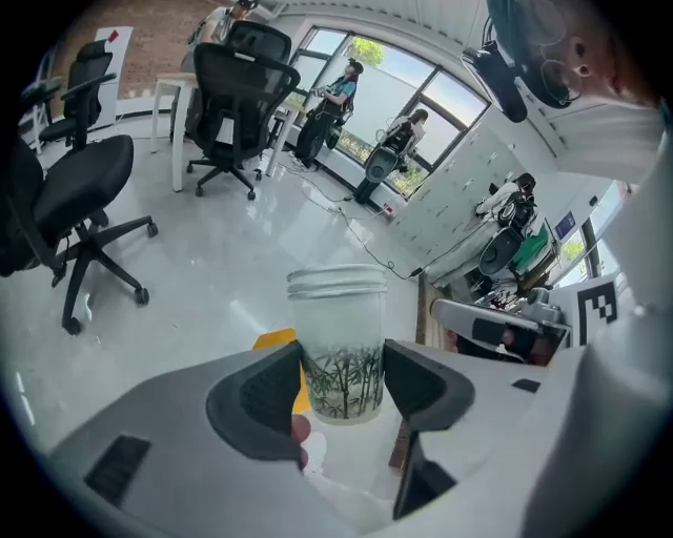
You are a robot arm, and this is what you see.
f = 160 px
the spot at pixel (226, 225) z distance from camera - 2.7 feet
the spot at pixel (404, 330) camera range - 3.5 feet
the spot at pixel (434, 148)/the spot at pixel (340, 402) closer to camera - the spot at pixel (340, 402)
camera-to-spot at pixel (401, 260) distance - 5.8 feet
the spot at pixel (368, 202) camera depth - 8.0 feet
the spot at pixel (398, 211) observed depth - 7.2 feet
